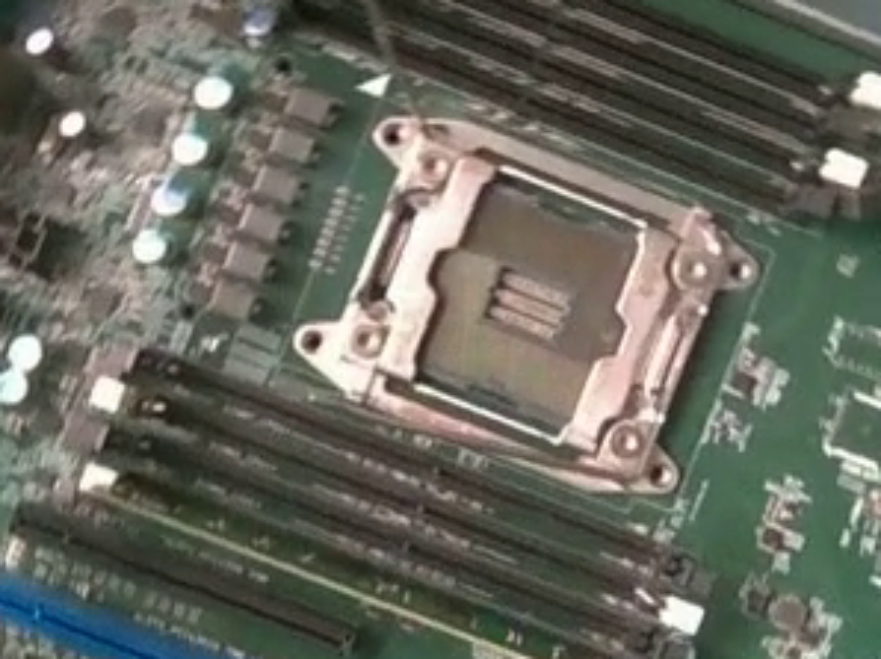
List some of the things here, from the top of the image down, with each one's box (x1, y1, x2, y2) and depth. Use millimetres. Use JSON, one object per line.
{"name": "silver cpu socket", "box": [296, 118, 757, 494], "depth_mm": 295}
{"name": "black ram slot", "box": [136, 399, 644, 591], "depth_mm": 291}
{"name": "black ram slot", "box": [12, 502, 358, 653], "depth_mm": 287}

